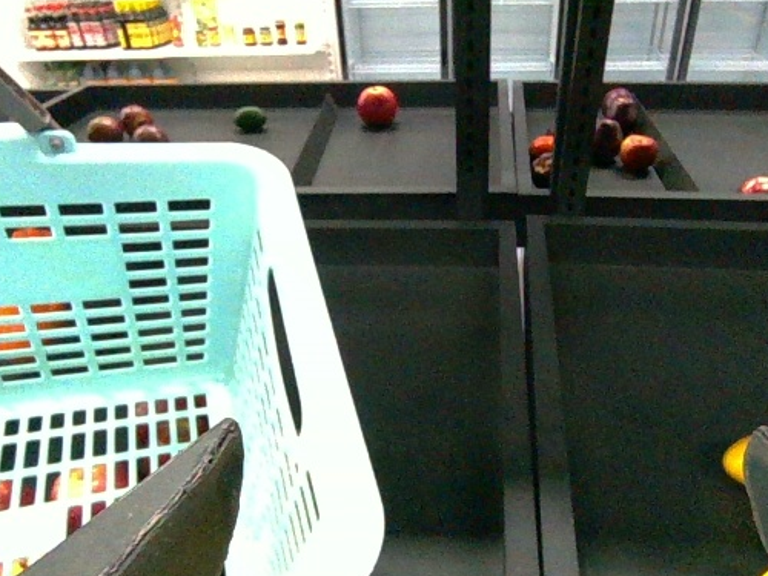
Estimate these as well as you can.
### More than 22cm wide: is that true of the red apple? (Y/N)
N

### Would you say the basket or the divider is farther from the camera?
the divider

### Please tell me the depth of the red apple as seen from the camera. Give it in cm.
137.5cm

